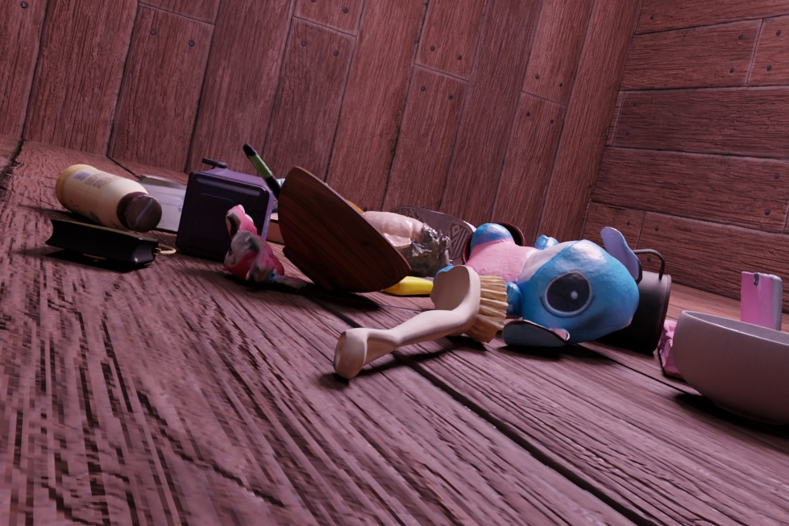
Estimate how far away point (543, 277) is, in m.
0.67
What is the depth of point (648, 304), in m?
0.76
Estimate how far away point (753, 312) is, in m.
0.70
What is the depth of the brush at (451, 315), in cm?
52.2
